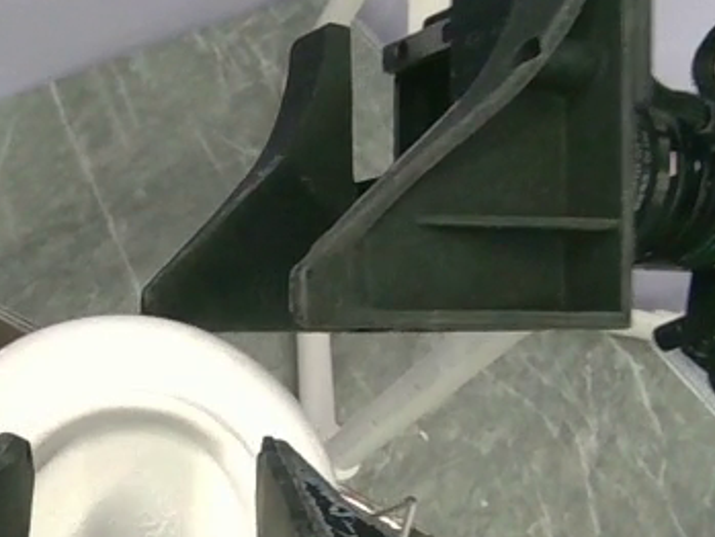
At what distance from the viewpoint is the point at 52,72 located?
2.440ft

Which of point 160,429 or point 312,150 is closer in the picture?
point 160,429

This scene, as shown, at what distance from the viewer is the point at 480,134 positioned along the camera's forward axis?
0.213m

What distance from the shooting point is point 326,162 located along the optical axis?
28.5 centimetres

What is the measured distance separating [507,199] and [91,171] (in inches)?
21.94

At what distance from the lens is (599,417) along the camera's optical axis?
790 mm

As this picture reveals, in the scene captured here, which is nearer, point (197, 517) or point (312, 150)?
point (197, 517)

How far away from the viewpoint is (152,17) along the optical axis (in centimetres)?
79.4

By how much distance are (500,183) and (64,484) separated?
0.394 feet

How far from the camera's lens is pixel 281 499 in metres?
0.115

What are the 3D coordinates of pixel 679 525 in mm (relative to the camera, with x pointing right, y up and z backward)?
(255, -210, -763)

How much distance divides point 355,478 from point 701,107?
1.409 feet

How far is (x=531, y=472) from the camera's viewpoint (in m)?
0.729

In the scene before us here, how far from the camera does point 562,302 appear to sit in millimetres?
223

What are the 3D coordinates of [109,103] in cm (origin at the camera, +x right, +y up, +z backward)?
(-21.5, 14.4, -75.7)

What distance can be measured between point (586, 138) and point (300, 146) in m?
0.089

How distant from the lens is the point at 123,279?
2.187 feet

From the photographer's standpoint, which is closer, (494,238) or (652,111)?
(494,238)

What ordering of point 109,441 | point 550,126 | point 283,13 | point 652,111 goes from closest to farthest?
point 109,441 < point 550,126 < point 652,111 < point 283,13

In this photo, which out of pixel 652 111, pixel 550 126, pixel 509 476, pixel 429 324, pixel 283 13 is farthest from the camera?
pixel 283 13

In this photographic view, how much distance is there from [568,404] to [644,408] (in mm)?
78

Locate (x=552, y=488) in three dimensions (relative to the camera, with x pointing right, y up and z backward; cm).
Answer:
(15.0, -17.5, -73.0)
